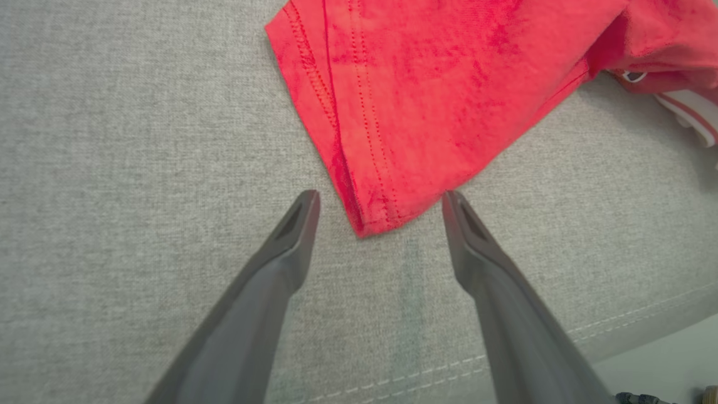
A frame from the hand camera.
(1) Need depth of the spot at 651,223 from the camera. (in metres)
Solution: 0.170
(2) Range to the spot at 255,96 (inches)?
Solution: 5.2
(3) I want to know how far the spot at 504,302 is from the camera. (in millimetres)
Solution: 66
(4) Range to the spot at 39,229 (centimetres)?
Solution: 10.2
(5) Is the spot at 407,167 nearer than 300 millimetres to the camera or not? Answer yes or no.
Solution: yes
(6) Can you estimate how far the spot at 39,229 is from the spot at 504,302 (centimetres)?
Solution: 14.3
